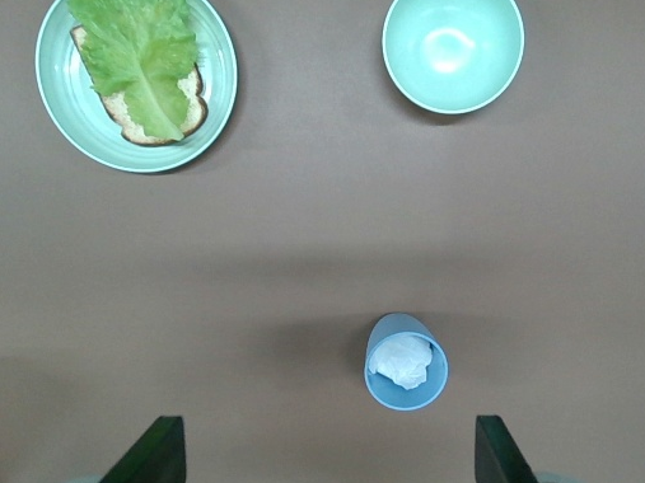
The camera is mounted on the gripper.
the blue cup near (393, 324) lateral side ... right
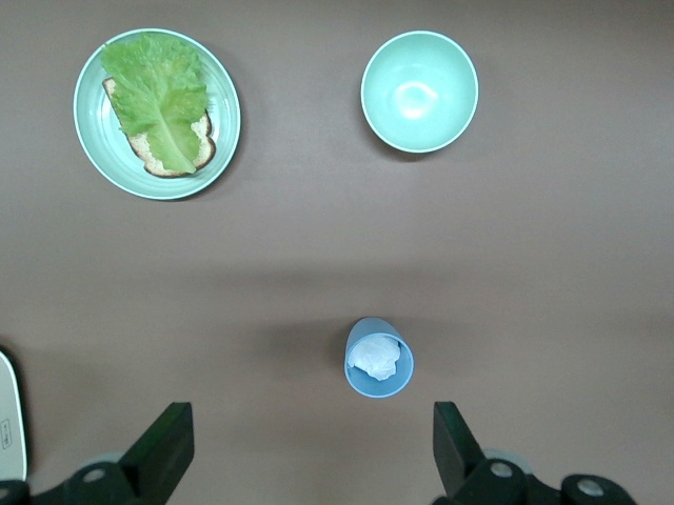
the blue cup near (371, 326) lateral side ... right
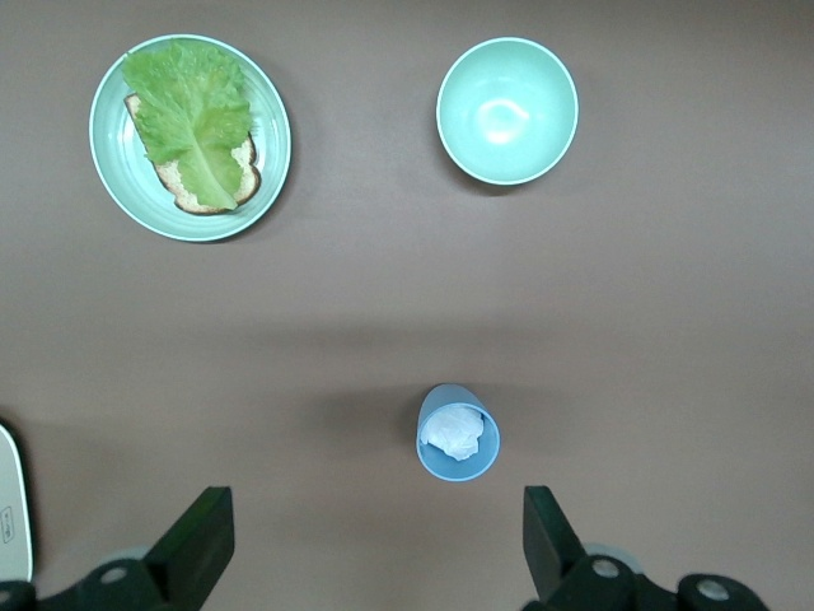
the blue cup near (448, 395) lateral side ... right
